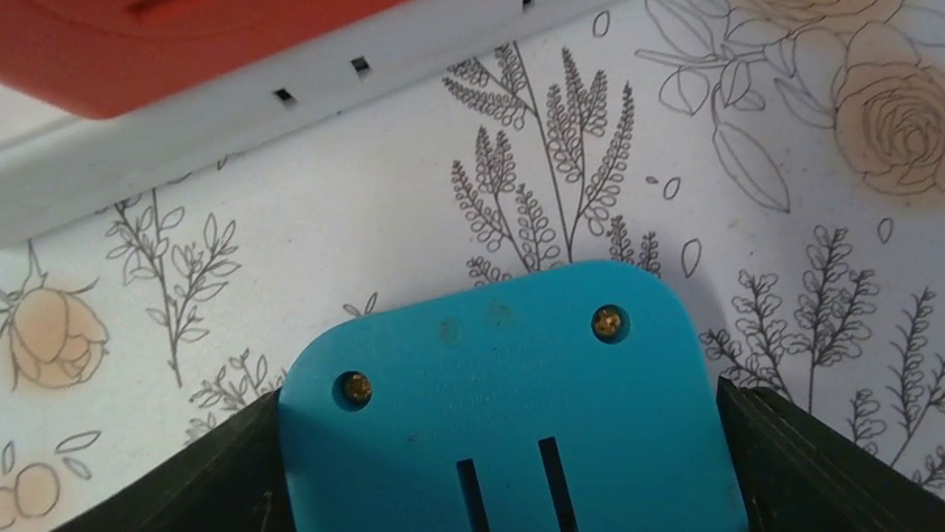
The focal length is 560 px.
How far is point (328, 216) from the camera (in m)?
0.103
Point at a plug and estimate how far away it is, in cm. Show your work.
Position in the image: (497, 408)
Opposite edges: (280, 396), (712, 396)
Size in pixels = 712 - 280 = 432 px
True size ≈ 6.4 cm
Depth = focal length · true size / size in pixels = 560 · 6.4 / 432 = 8.3 cm
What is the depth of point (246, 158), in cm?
10.4
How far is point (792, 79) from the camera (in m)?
0.107
